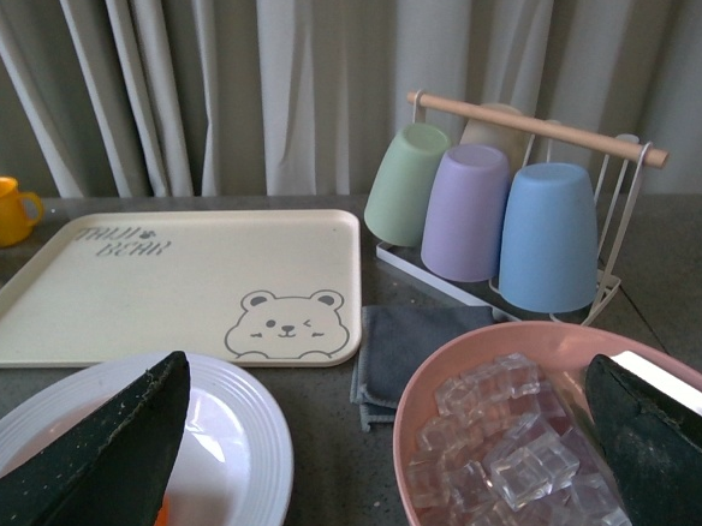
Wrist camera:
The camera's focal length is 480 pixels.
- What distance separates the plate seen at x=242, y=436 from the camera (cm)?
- 32.8 centimeters
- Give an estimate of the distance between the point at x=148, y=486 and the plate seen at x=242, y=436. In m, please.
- 0.261 meters
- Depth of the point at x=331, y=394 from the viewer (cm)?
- 39.1 centimeters
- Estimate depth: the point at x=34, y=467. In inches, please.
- 2.6 inches
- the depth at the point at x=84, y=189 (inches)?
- 27.8 inches
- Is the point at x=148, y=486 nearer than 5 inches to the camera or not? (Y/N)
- Y
